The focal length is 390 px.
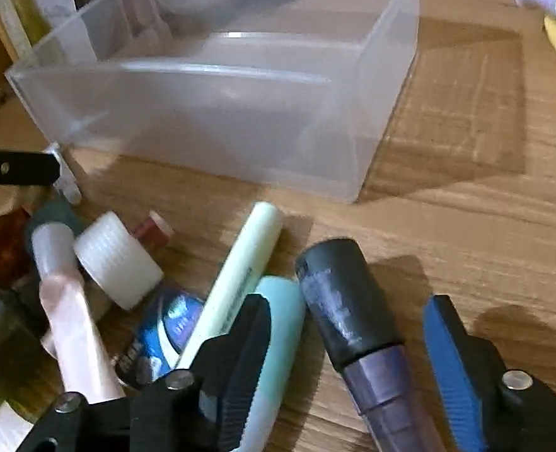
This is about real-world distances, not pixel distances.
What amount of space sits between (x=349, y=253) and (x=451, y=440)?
0.250 ft

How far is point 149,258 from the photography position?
159 millimetres

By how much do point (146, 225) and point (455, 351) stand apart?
138 millimetres

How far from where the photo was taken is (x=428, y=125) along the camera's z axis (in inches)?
7.82

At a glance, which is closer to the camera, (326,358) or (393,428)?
(393,428)

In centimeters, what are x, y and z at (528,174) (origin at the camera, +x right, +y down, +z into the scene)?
(12.4, -2.5, 16.3)

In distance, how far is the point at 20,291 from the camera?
0.502ft

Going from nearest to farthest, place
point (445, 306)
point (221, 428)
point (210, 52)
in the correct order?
point (221, 428), point (445, 306), point (210, 52)

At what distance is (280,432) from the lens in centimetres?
12.6

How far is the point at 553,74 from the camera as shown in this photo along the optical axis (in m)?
0.20

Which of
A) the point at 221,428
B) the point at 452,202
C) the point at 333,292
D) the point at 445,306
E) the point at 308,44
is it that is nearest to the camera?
the point at 221,428

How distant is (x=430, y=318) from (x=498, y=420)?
4.3 centimetres

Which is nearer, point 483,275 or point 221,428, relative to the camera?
point 221,428

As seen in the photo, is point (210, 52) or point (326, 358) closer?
point (326, 358)

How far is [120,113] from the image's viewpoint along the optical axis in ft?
0.66

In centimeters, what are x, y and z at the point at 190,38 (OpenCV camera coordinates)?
(-8.9, -17.3, 33.0)

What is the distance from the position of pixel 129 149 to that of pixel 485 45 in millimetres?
263

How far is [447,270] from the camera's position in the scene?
0.15 m

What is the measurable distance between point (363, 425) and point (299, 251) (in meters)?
0.08

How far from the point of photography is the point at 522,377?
6.7cm

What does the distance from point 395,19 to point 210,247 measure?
0.14 m

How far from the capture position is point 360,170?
0.551ft

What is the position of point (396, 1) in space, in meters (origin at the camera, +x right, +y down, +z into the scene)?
(0.049, -0.100, 0.147)
